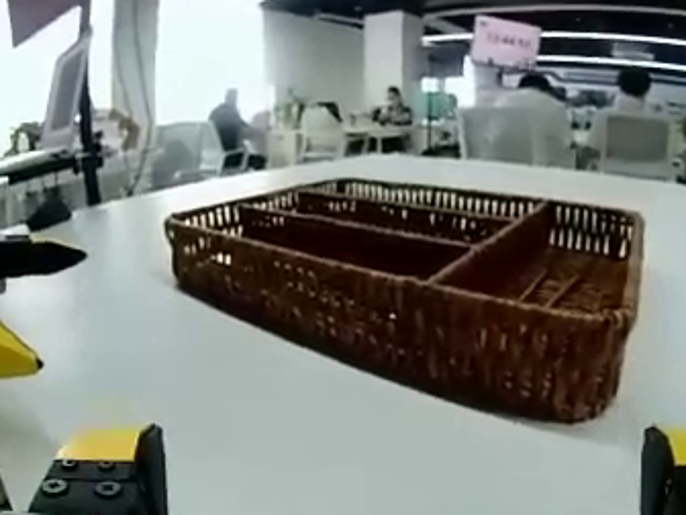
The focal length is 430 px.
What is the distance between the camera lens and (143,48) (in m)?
3.679

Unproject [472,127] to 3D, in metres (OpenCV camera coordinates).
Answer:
(0.654, -0.668, 2.080)

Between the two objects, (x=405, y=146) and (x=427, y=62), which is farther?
(x=427, y=62)

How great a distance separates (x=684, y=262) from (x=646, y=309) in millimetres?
155

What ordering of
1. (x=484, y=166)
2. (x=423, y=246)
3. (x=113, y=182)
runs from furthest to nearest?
(x=113, y=182) → (x=484, y=166) → (x=423, y=246)

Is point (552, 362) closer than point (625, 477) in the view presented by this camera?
No

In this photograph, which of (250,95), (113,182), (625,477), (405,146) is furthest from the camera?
(250,95)

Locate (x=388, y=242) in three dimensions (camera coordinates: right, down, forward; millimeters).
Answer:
(32, -11, 303)

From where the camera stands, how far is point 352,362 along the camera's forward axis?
23.2cm

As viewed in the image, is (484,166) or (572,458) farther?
(484,166)

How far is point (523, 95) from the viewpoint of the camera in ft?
6.442

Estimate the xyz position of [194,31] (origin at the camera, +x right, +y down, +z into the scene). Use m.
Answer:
(-1.678, -2.424, 4.082)

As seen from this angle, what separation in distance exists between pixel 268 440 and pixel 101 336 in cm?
16.3

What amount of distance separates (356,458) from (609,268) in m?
0.282

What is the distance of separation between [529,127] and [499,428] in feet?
6.763

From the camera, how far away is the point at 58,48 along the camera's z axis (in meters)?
2.936

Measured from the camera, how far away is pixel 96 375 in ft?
0.712

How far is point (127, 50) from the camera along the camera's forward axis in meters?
3.555

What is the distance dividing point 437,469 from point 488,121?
2.138 meters

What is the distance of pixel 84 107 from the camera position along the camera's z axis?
0.834m

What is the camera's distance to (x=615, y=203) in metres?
0.617

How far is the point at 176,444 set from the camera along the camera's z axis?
168 mm

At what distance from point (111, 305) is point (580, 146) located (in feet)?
7.717
